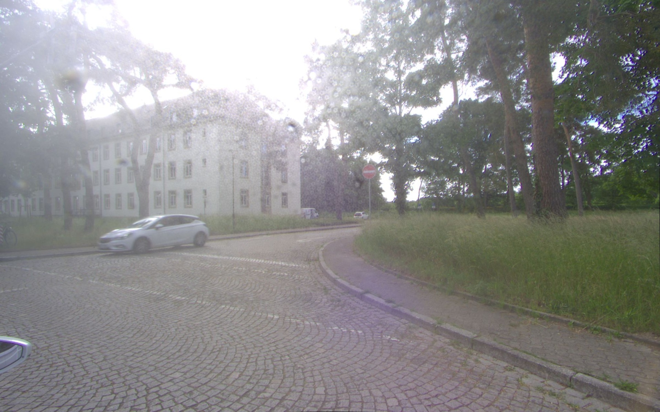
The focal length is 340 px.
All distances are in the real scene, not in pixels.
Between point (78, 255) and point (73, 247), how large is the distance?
2551 millimetres

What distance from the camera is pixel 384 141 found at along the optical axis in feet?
69.9

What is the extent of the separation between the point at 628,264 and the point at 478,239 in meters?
2.33

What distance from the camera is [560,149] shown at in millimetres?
9542

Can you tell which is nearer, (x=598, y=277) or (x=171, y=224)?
(x=598, y=277)

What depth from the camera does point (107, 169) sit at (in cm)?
5024

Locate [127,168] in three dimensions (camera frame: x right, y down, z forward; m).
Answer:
(-28.66, -5.99, 47.57)

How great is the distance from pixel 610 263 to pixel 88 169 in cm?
2432

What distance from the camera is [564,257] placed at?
18.6 ft

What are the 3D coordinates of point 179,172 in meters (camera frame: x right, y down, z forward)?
(-18.87, -4.74, 42.19)

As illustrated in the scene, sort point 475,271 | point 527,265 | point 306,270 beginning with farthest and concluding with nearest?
point 306,270 → point 475,271 → point 527,265

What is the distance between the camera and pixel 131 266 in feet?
31.3

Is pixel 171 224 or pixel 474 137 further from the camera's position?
pixel 474 137

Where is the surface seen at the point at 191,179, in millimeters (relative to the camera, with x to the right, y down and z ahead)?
(-16897, -3880, 41095)

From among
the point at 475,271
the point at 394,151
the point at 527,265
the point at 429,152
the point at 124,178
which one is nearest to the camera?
the point at 527,265

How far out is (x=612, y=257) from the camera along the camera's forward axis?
458cm

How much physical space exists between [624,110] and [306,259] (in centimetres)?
902

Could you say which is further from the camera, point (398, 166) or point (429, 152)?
point (398, 166)

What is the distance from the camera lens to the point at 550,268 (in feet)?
17.2

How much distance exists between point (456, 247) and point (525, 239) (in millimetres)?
1321

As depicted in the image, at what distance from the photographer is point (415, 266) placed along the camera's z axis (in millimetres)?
7471

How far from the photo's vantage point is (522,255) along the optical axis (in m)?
5.89

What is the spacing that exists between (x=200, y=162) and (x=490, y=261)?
39433 millimetres
